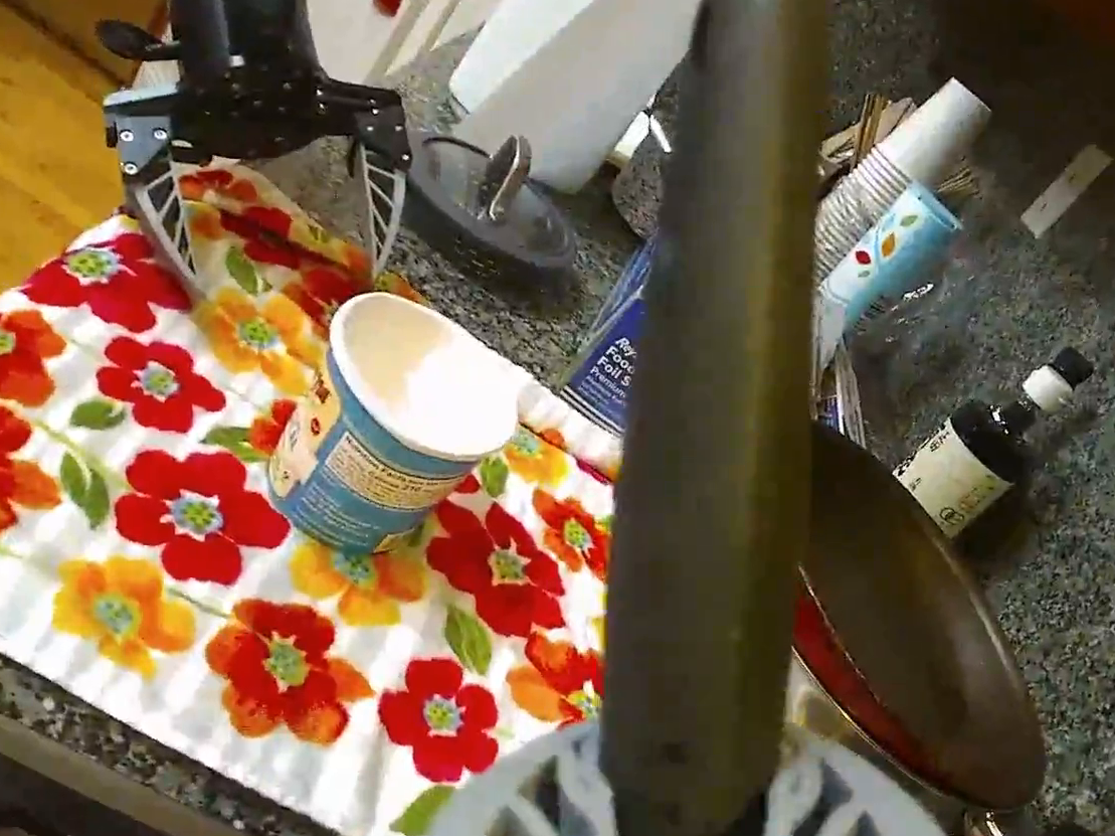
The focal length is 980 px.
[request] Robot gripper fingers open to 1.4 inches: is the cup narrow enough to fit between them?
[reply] nope
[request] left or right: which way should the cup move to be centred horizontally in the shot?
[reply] right
